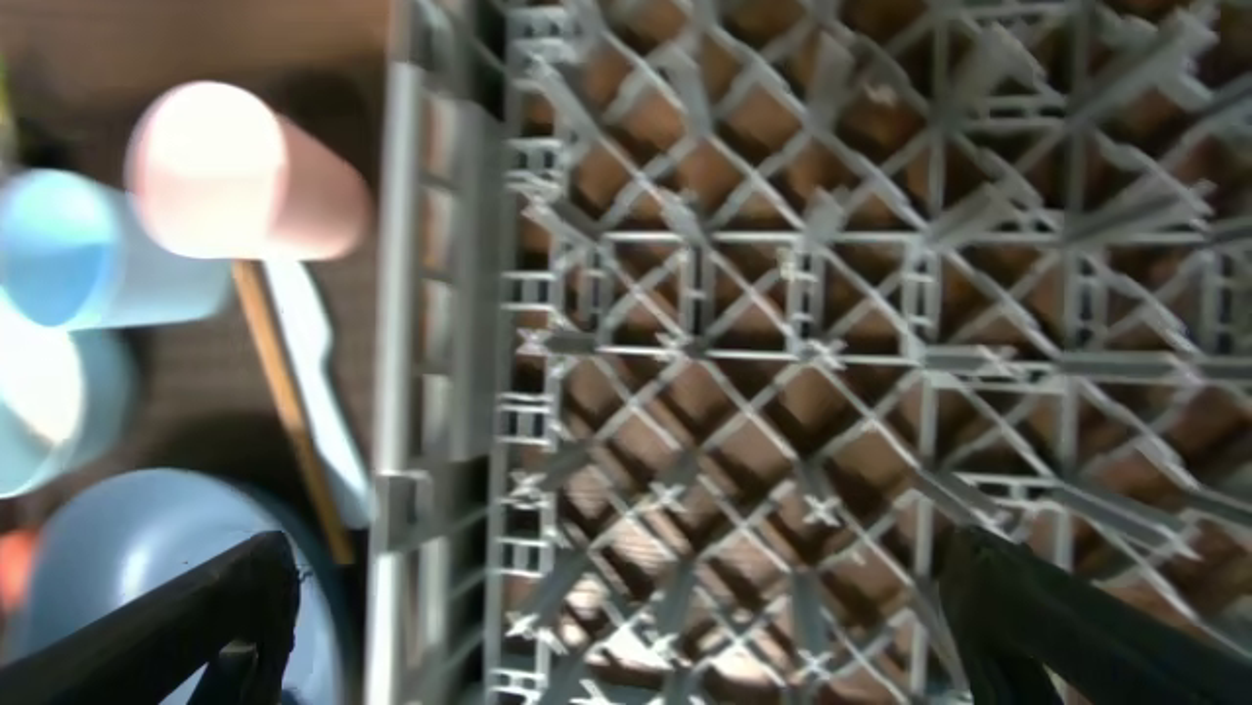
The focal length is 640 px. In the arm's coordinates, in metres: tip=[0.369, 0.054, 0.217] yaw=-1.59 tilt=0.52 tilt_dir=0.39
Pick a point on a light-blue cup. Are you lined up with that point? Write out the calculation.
Light-blue cup: at (85, 222)
Spot straight below the gripper: (720, 442)
Offset right in the image ≈ -0.314 m
Offset up in the image ≈ 0.107 m
Image right, in the arm's axes = (cos(yaw), sin(yaw)) = (cos(-1.59), sin(-1.59)) = (-0.019, -1.000)
Image up, in the arm's axes = (-sin(yaw), cos(yaw)) = (1.000, -0.019)
Move = offset right × image right + offset up × image up = -0.314 × (-0.019, -1.000) + 0.107 × (1.000, -0.019) = (0.113, 0.312) m
Goal = tip + move = (0.369, 0.054) + (0.113, 0.312) = (0.482, 0.366) m
Length of the move = √(0.113² + 0.312²) = 0.332 m
Lined up (within 0.02 m)? 0.332 ≥ 0.02, so no
